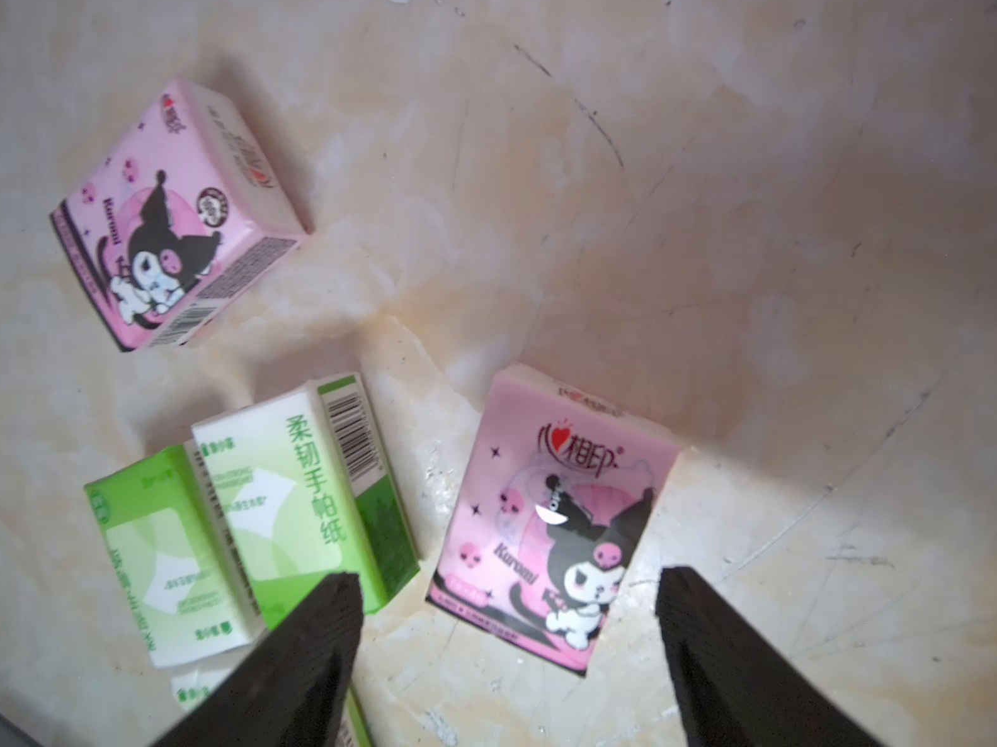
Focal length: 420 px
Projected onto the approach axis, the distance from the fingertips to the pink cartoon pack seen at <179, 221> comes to 7.8 centimeters.
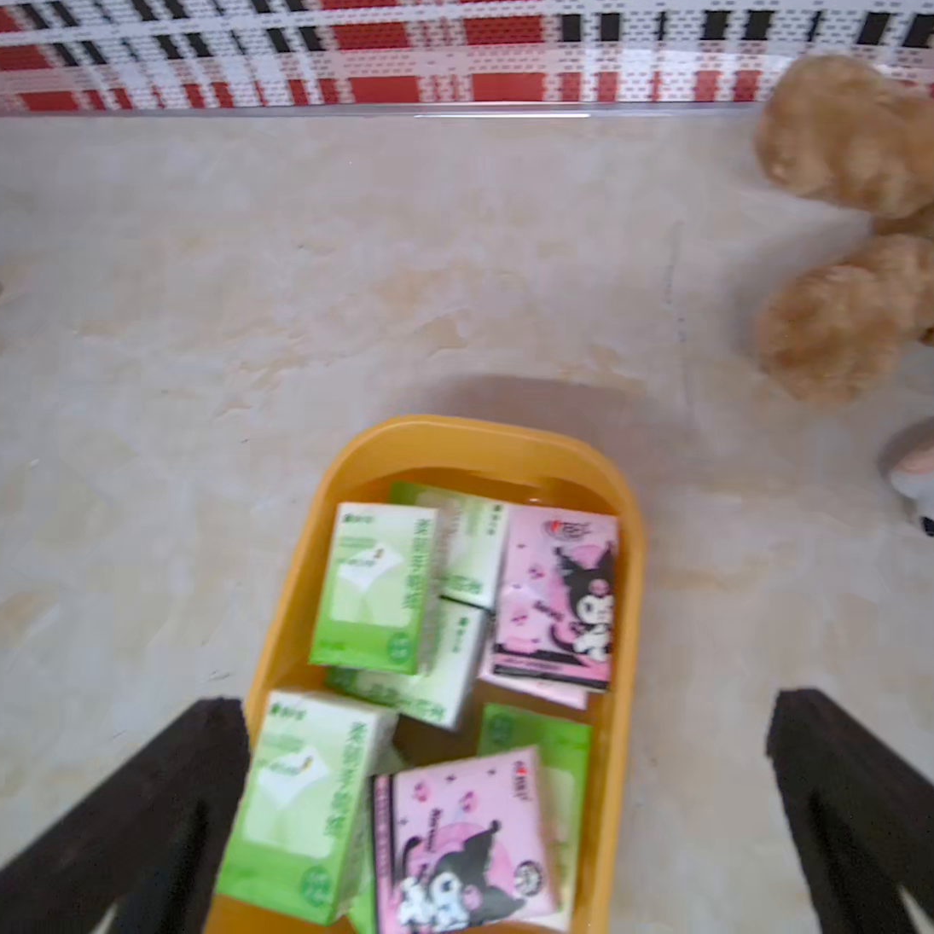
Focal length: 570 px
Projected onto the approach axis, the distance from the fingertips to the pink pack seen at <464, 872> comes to 6.6 centimeters.
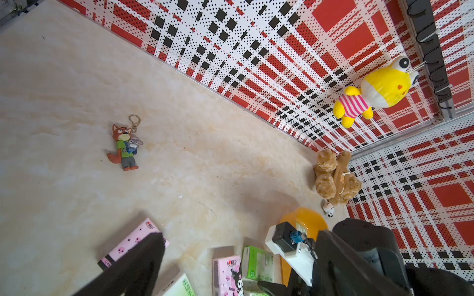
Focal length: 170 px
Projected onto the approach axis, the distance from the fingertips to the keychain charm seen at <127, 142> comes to 20.2 centimeters.
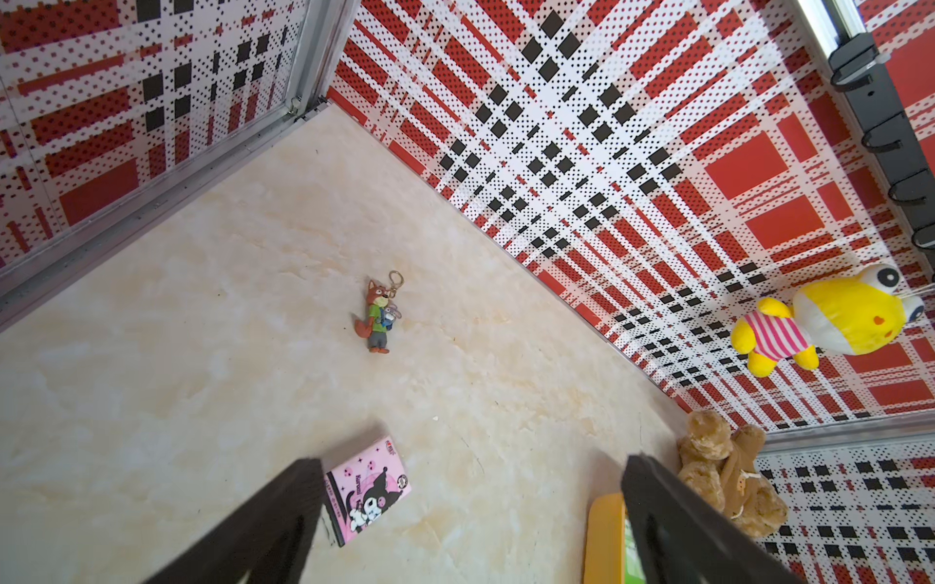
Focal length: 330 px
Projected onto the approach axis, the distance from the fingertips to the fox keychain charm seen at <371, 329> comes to 24.6 centimeters.
